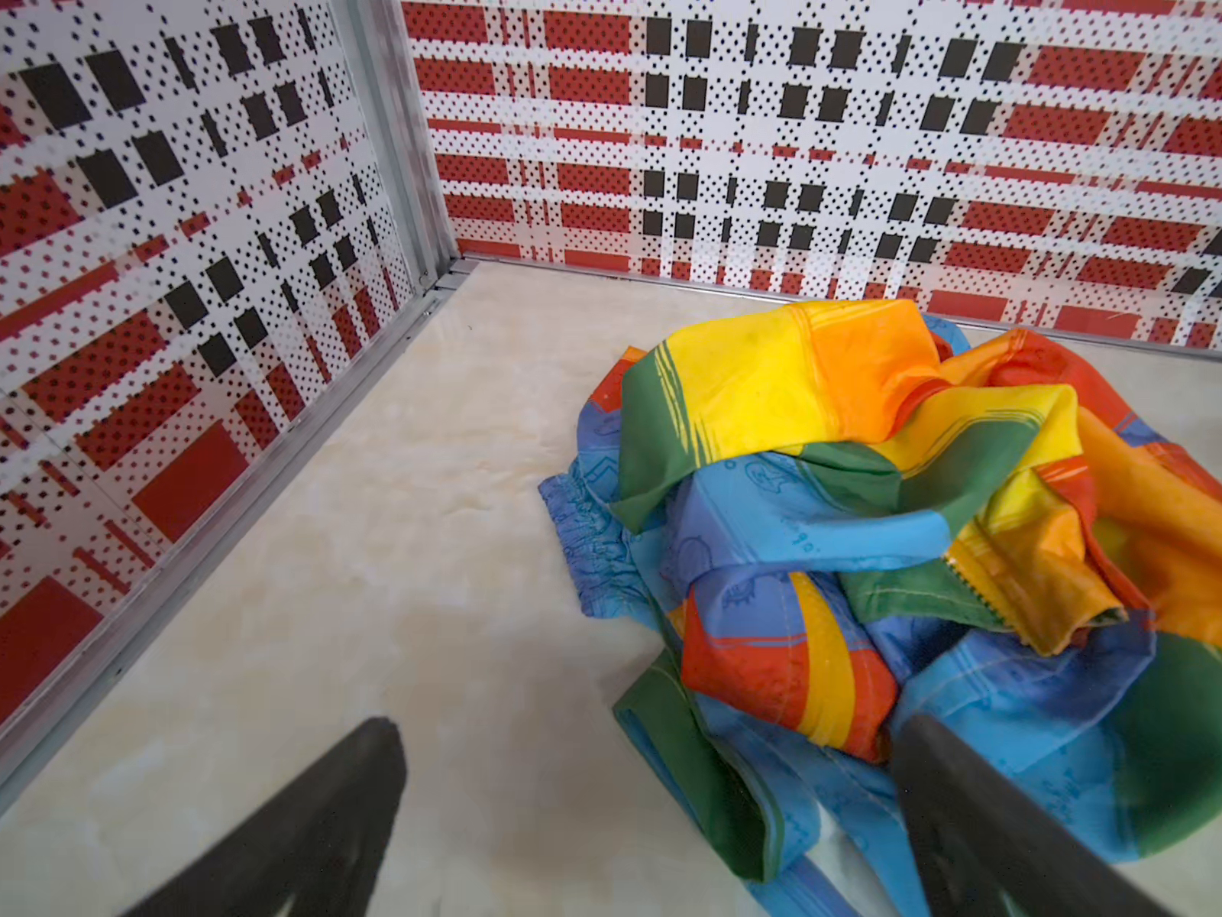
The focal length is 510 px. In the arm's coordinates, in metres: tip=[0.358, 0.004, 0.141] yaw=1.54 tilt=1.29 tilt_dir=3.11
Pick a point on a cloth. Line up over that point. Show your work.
Cloth: pixel (893, 523)
Where the gripper would land: (637, 896)
Offset right in the picture ≈ 0.082 m
Offset up in the picture ≈ 0.073 m
Picture right, in the arm's axes = (cos(yaw), sin(yaw)) = (cos(1.54), sin(1.54)) = (0.031, 1.000)
Picture up, in the arm's axes = (-sin(yaw), cos(yaw)) = (-1.000, 0.031)
Move = offset right · picture right + offset up · picture up = 0.082 · (0.031, 1.000) + 0.073 · (-1.000, 0.031) = (-0.070, 0.084) m
New position = tip + move = (0.358, 0.004) + (-0.070, 0.084) = (0.288, 0.088) m
Length of the move = √((-0.070)² + 0.084²) = 0.109 m
Lined up before the move (within 0.02 m)? 0.109 ≥ 0.02, so no
